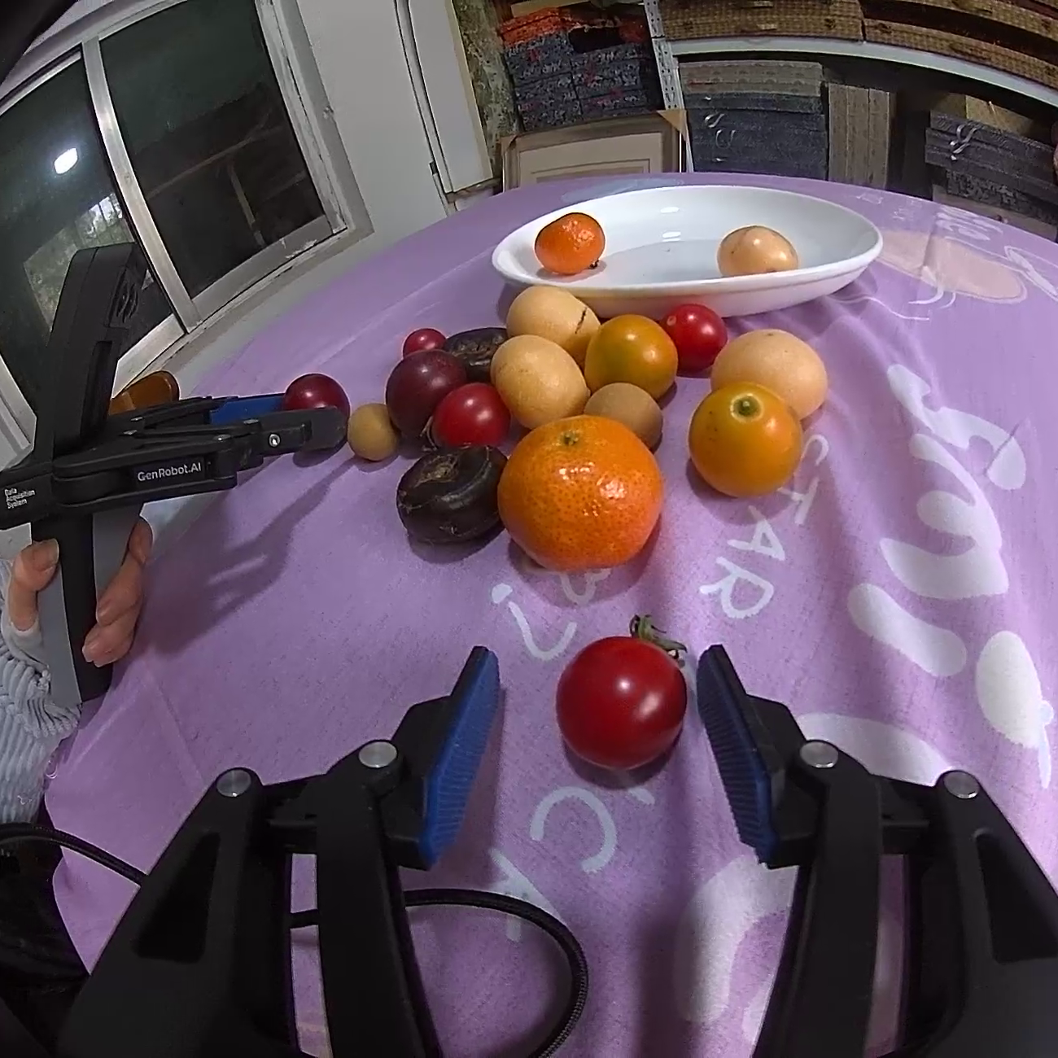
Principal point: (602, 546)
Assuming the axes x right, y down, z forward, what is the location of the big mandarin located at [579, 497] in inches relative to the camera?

(-0.2, -0.4, 5.2)

